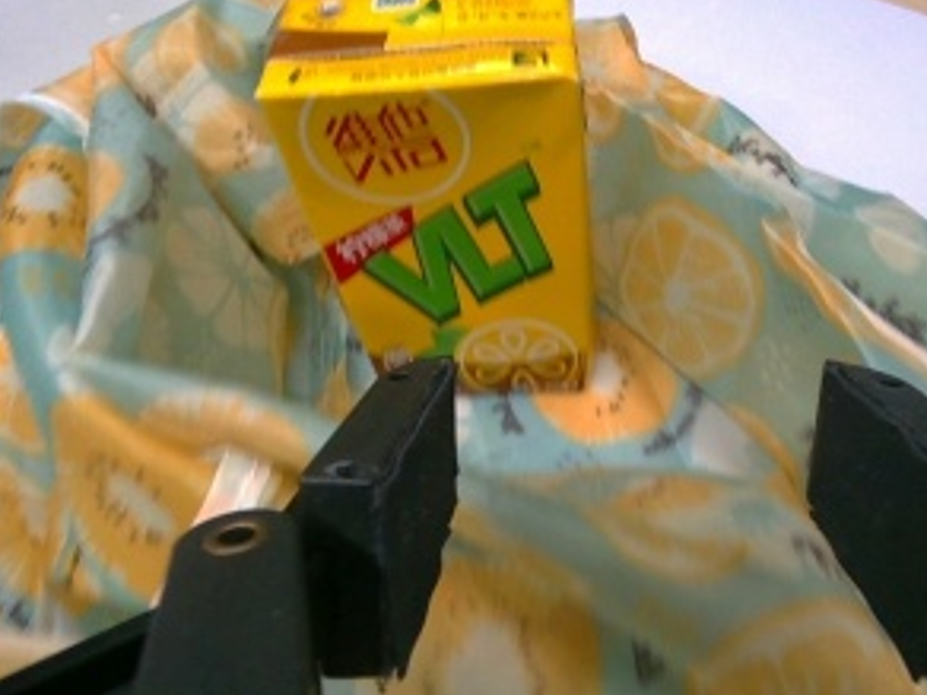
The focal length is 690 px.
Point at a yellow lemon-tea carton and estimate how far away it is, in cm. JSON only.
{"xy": [439, 172], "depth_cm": 14.9}
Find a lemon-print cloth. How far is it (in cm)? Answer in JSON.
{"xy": [722, 293], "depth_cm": 17.9}
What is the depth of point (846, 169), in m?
0.275
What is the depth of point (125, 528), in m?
0.131
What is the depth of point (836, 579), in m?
0.121
